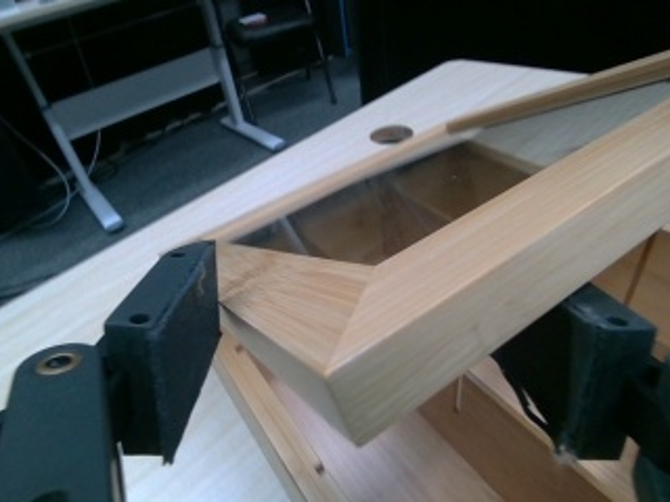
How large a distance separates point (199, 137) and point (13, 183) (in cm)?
86.1

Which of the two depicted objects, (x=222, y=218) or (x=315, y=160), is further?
(x=315, y=160)

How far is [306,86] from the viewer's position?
2.598 metres

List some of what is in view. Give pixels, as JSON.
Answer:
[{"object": "lid", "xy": [455, 291]}]

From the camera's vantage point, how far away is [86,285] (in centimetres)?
38.6

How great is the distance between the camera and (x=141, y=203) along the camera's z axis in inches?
69.32

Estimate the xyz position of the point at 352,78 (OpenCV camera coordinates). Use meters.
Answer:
(0.097, -0.978, 2.578)

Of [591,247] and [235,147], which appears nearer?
[591,247]

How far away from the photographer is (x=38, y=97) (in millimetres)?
1565

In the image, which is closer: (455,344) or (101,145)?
(455,344)

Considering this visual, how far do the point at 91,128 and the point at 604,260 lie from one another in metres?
2.065

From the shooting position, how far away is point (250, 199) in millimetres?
462

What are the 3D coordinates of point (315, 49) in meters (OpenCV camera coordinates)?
(-0.125, -1.235, 2.771)

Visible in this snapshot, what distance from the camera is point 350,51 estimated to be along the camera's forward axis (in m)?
2.832

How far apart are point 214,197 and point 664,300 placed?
38.8 centimetres

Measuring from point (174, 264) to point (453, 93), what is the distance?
589 mm

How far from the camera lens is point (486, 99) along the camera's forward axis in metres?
0.578

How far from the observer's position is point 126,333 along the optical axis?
6.7cm
